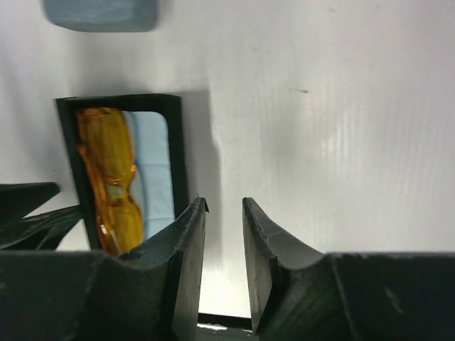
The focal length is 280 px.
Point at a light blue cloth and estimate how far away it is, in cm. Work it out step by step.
Pixel: (151, 188)
Edge pixels: (136, 175), (170, 172)
Size in pixels = √((170 - 136)² + (175 - 172)²) = 34 px
True size ≈ 2.9 cm
Depth = focal length · true size / size in pixels = 280 · 2.9 / 34 = 23.9 cm
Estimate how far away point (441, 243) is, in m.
0.203
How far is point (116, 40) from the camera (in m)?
0.203
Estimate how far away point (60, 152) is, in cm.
24.5
